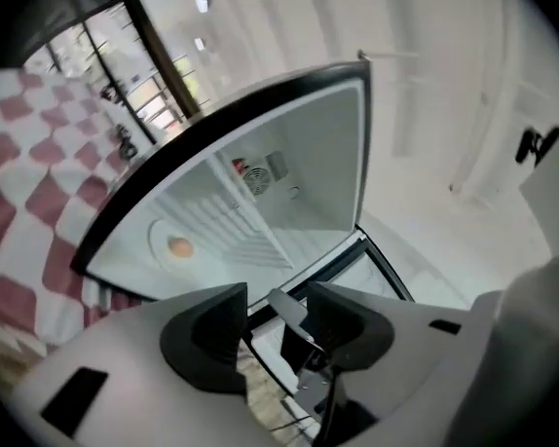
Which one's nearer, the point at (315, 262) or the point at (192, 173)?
point at (192, 173)
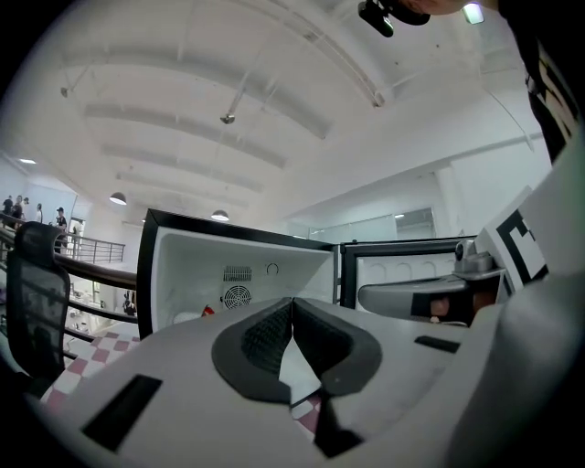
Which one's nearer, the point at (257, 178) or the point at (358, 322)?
point at (358, 322)
